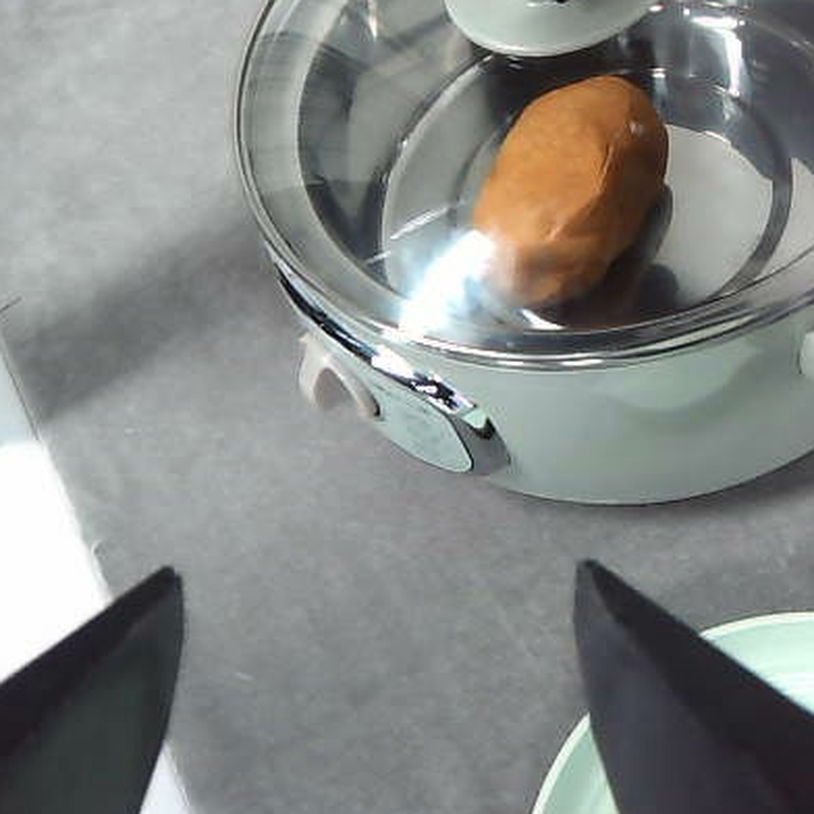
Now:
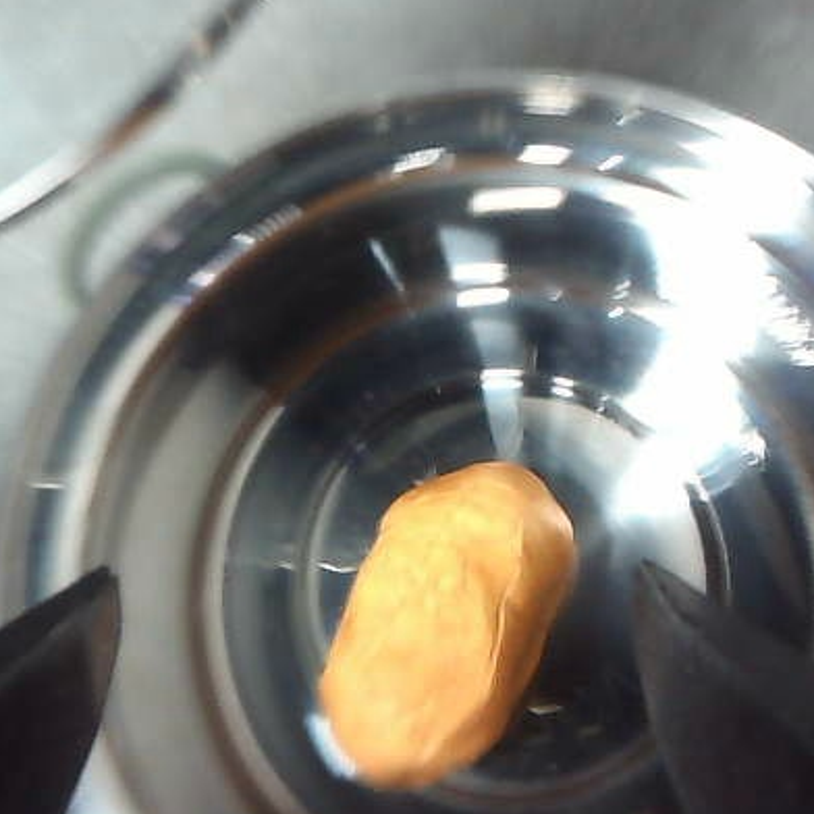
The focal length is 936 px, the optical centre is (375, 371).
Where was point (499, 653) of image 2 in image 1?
[608, 167]
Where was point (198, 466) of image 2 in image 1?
[380, 128]
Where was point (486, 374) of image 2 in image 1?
hidden
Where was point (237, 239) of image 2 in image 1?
out of view
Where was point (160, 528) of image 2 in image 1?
[353, 158]
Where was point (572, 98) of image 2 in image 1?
out of view
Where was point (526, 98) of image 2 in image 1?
out of view
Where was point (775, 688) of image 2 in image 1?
on the gripper
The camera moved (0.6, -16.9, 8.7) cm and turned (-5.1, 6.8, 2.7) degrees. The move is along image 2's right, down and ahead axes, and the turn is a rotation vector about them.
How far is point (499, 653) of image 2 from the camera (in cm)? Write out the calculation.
In image 1: (608, 167)
Lens distortion: small
With the camera's turn undone = (608, 167) rotated by (5.1, -6.8, -2.7) degrees = (485, 75)
Shift in y = 75 - 653 = -578 px
Pixels from centre = 75 - 371 = -296 px
Depth = (focal length * move down - pixels from centre * move ahead) / shift = (936 * (-16.9) - (-296) * 8.7) / (-578) = (-15818.4 - (-2575.2)) / (-578) = -13243.2 / (-578) = 22.9 cm
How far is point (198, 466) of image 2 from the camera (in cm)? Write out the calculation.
In image 1: (380, 128)
Lens distortion: small
With the camera's turn undone = (380, 128) rotated by (5.1, -6.8, -2.7) degrees = (253, 37)
Shift in y = 37 - 466 = -429 px
Pixels from centre = 37 - 371 = -334 px
Depth = (focal length * move down - pixels from centre * move ahead) / shift = (936 * (-16.9) - (-334) * 8.7) / (-429) = (-15818.4 - (-2905.8)) / (-429) = -12912.6 / (-429) = 30.1 cm
